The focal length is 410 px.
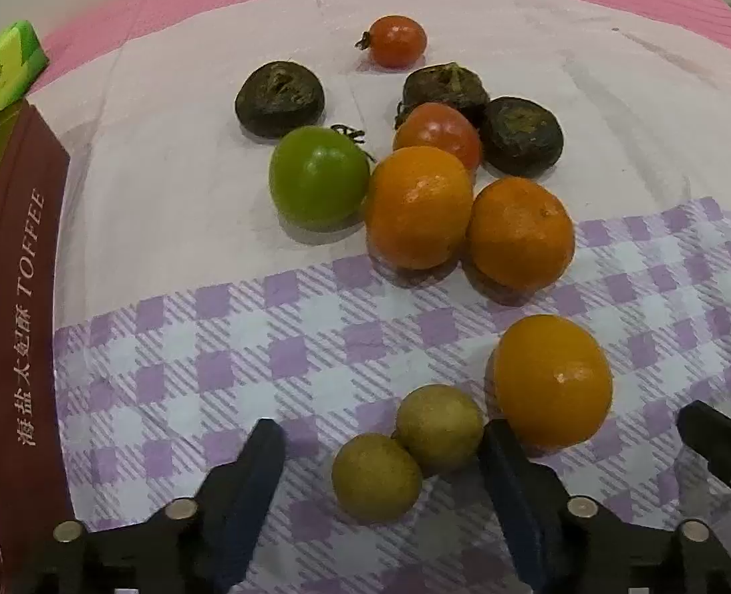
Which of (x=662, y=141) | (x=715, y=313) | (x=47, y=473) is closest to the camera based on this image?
(x=47, y=473)

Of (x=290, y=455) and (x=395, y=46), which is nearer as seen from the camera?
(x=290, y=455)

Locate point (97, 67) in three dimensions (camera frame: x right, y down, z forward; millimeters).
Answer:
(-210, -182, 233)

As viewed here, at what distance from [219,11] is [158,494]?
0.32 metres

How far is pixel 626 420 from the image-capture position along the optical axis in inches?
4.78

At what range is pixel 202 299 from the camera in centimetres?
14.3

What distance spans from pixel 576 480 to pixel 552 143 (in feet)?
0.43

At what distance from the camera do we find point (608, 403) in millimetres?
99

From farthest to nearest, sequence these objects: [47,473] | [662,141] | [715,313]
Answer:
[662,141] → [715,313] → [47,473]

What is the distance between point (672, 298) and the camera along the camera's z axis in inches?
5.50

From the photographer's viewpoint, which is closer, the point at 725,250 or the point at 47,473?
the point at 47,473

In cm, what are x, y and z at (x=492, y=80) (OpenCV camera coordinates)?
(6.7, -11.8, 19.4)

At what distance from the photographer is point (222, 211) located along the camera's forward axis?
0.16 metres

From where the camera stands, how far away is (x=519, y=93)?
0.19m

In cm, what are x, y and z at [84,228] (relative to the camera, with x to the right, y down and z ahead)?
(-13.5, -3.5, 16.2)

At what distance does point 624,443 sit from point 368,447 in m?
0.09

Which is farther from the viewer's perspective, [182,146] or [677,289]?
[182,146]

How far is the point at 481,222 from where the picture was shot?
12.6 centimetres

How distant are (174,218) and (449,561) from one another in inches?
6.51

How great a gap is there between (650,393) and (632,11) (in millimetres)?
382

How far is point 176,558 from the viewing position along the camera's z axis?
5.8 cm

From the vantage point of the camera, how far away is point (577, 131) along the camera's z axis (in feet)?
0.58

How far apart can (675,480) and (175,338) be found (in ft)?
0.63
